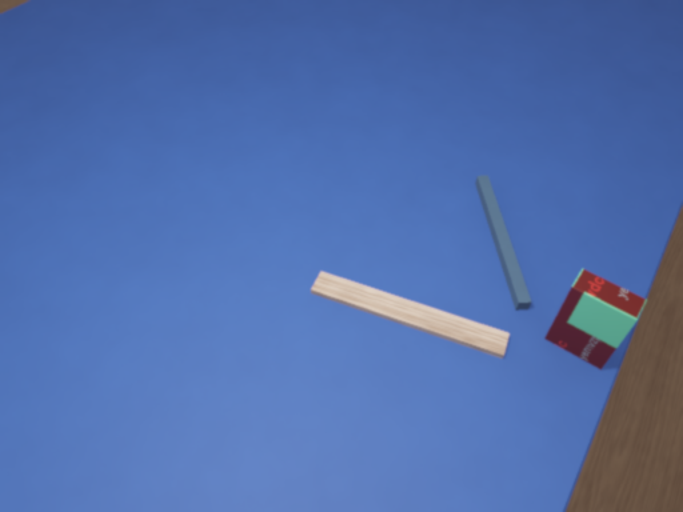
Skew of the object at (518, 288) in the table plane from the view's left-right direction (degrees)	86 deg
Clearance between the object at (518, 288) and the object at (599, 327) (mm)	25 mm
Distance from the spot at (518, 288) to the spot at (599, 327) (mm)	87 mm
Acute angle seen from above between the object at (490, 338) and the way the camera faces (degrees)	69 deg
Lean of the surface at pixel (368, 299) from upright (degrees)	90 deg
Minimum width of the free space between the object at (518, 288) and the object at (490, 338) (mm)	32 mm
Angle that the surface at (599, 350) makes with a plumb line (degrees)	0 deg
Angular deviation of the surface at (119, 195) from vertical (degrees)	90 deg
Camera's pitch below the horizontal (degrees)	49 deg
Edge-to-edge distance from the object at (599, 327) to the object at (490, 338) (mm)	32 mm
